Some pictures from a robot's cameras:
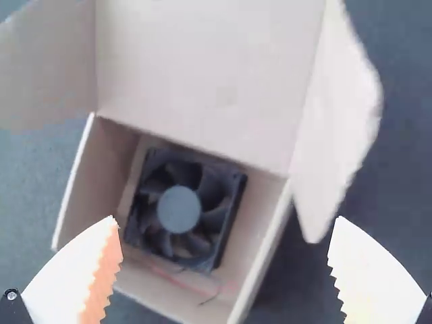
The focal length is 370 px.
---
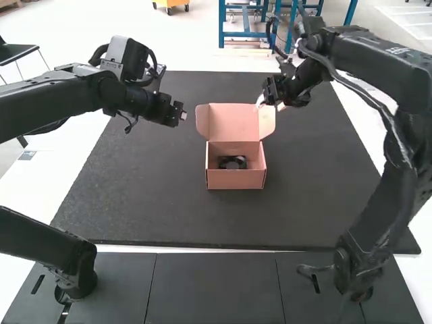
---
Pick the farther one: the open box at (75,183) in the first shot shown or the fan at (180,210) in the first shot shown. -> The fan.
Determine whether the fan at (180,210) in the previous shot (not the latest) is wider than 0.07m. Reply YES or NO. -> YES.
